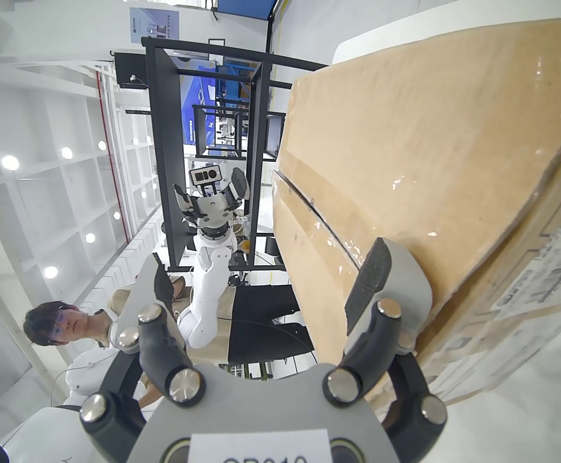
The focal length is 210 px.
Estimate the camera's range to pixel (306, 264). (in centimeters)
20.7 centimeters
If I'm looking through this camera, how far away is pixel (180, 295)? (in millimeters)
1000 millimeters
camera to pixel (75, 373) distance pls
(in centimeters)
43.2 centimeters
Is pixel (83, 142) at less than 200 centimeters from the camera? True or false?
false
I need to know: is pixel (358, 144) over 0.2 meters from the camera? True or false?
false
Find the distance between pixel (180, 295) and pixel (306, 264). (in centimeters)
96.2 centimeters
